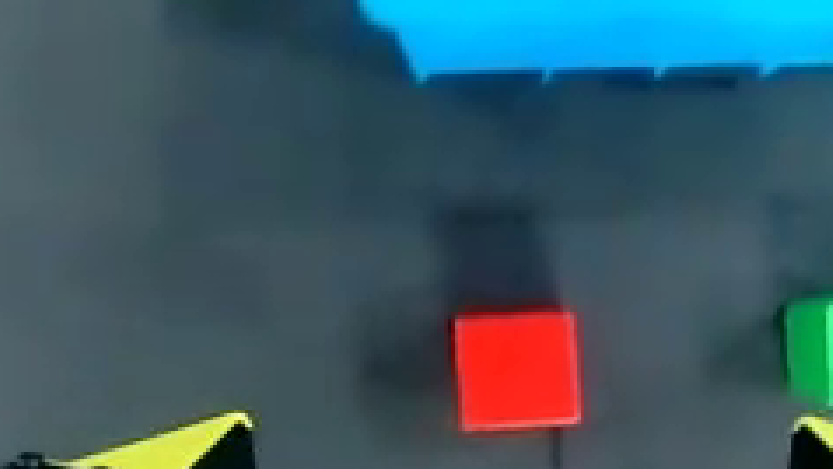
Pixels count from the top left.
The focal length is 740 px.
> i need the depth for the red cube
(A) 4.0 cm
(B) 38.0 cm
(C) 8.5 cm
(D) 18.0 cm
(D) 18.0 cm
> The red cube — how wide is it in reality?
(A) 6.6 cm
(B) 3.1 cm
(B) 3.1 cm
